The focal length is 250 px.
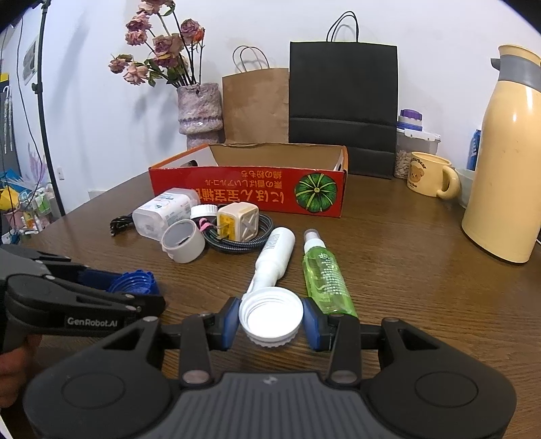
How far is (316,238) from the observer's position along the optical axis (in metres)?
0.264

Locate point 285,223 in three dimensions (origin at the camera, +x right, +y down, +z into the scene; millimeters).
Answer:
(20, -28, 353)

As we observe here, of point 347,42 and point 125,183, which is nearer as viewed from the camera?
point 347,42

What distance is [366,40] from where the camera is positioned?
1.554 ft

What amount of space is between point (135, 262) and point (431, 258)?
36.9cm

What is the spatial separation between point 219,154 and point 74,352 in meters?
0.548

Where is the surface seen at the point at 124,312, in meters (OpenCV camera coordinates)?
(-0.091, 0.043, 0.133)

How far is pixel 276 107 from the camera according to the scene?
601 millimetres

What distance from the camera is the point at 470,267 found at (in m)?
0.247

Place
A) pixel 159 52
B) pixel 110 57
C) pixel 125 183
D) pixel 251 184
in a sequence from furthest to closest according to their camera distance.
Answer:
pixel 110 57 → pixel 125 183 → pixel 159 52 → pixel 251 184

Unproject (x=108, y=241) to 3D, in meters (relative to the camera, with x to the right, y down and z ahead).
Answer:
(-0.251, -0.004, 0.329)

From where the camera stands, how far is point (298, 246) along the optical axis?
0.302m

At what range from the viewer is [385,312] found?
204mm

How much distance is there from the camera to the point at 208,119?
2.121ft

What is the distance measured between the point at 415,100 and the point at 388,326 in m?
0.698

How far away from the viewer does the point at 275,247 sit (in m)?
0.249

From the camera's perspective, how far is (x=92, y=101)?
0.850m

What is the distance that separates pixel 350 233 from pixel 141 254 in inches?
10.87

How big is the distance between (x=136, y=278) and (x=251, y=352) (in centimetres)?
13.1

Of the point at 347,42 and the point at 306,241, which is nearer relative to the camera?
the point at 306,241

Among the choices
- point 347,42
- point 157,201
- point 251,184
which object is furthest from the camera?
point 347,42

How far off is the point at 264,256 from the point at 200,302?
0.246 feet

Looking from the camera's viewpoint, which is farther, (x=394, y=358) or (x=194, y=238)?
(x=194, y=238)
